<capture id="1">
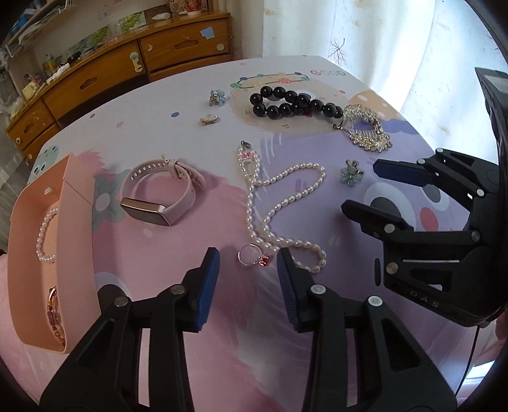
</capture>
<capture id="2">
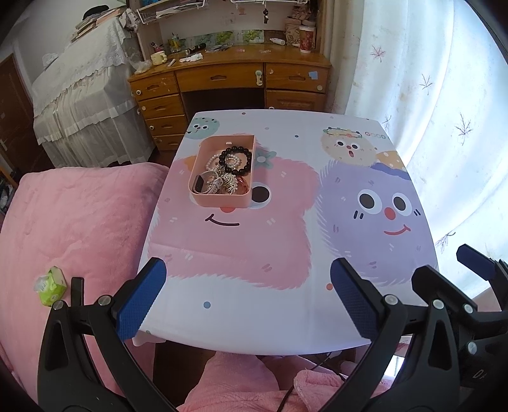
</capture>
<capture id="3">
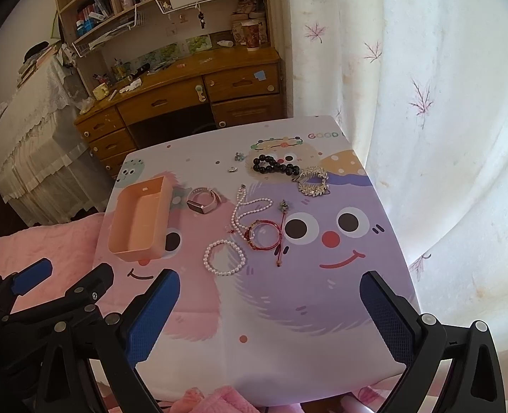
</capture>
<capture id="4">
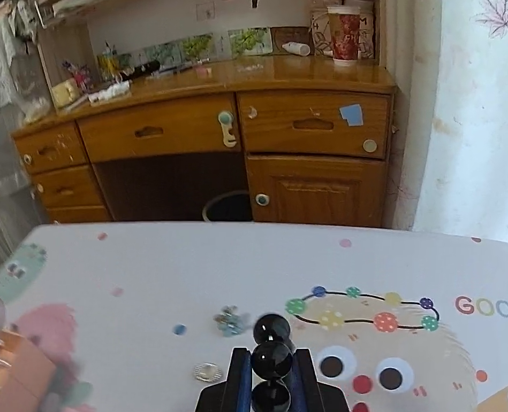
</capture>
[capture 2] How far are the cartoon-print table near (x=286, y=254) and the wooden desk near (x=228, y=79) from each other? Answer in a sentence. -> The wooden desk near (x=228, y=79) lies at a distance from the cartoon-print table near (x=286, y=254) of about 97.7 cm.
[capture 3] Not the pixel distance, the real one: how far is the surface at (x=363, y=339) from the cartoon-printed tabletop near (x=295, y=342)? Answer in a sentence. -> The direct distance between the surface at (x=363, y=339) and the cartoon-printed tabletop near (x=295, y=342) works out to 11.2 cm.
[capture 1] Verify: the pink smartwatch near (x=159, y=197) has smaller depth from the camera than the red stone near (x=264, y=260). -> No.
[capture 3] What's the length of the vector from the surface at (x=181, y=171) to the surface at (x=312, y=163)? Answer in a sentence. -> The distance from the surface at (x=181, y=171) to the surface at (x=312, y=163) is 32.8 cm.
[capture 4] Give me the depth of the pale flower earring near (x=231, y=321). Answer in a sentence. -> The distance from the camera to the pale flower earring near (x=231, y=321) is 26.4 cm.
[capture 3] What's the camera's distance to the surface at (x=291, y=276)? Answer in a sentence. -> Along the camera's viewing axis, the surface at (x=291, y=276) is 35.1 cm out.
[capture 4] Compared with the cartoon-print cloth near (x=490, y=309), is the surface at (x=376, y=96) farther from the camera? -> Yes.
